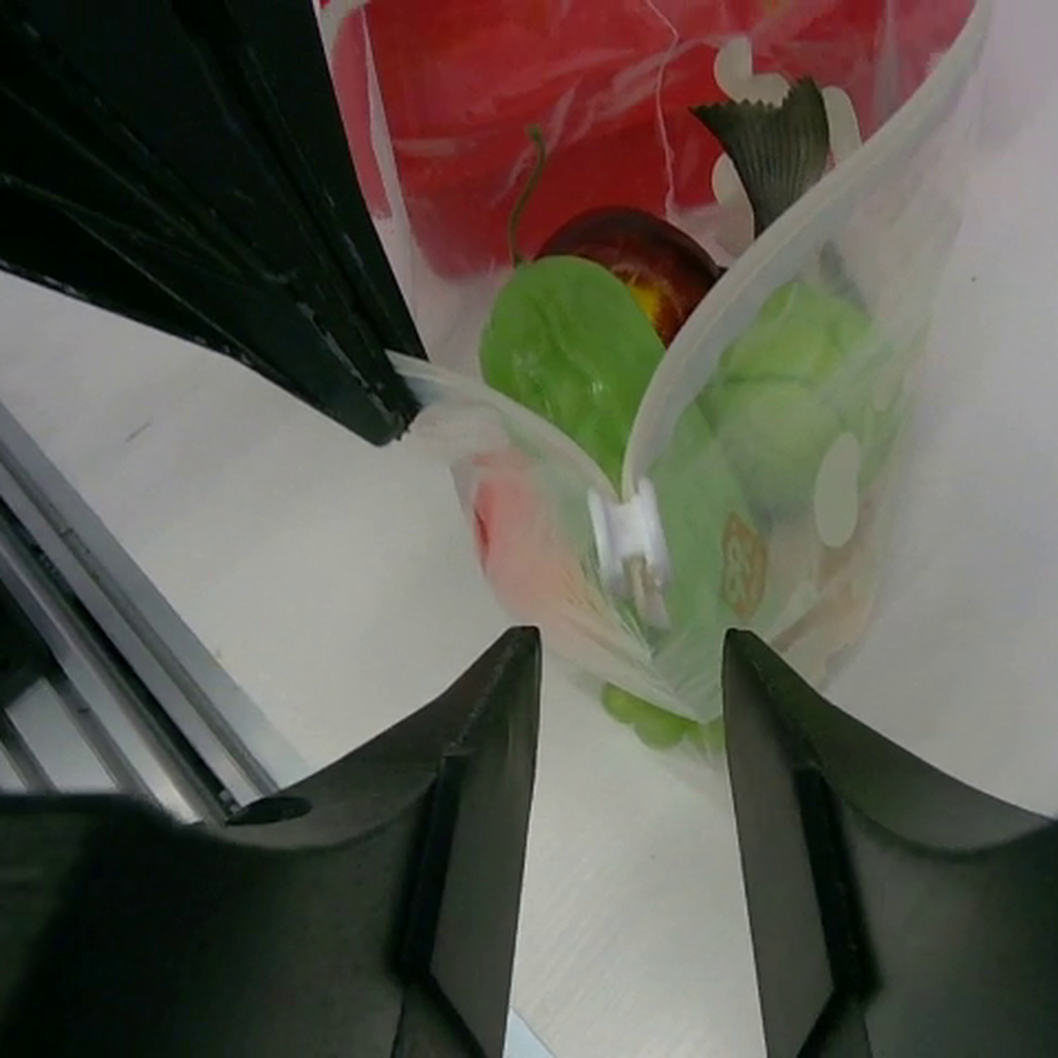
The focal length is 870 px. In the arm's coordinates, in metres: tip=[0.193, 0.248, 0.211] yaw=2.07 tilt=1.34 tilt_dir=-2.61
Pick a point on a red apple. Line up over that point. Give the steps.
Red apple: pixel (666, 270)
Where the gripper would land: (721, 826)
Gap right in the picture ≈ 0.001 m
Gap up in the picture ≈ 0.150 m
Picture right, in the arm's axes = (cos(yaw), sin(yaw)) = (cos(2.07), sin(2.07)) = (-0.479, 0.878)
Picture up, in the arm's axes = (-sin(yaw), cos(yaw)) = (-0.878, -0.479)
Move = gap right × picture right + gap up × picture up = 0.001 × (-0.479, 0.878) + 0.150 × (-0.878, -0.479) = (-0.132, -0.071) m
Target = tip + move = (0.193, 0.248) + (-0.132, -0.071) = (0.061, 0.177) m
Distance to move = √((-0.132)² + (-0.071)²) = 0.150 m
Already lined up (within 0.02 m)? 0.150 ≥ 0.02, so no
